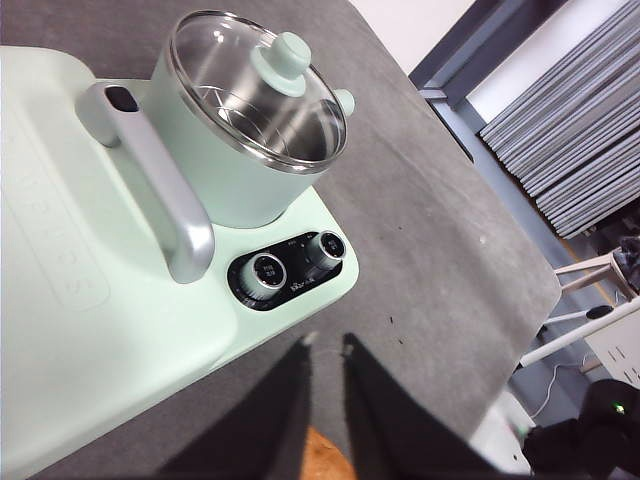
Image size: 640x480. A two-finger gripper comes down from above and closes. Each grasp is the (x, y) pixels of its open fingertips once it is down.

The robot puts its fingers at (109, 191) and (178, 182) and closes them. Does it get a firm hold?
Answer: Yes

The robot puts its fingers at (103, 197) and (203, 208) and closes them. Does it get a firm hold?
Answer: Yes

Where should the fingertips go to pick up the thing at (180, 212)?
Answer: [[103, 212], [205, 204]]

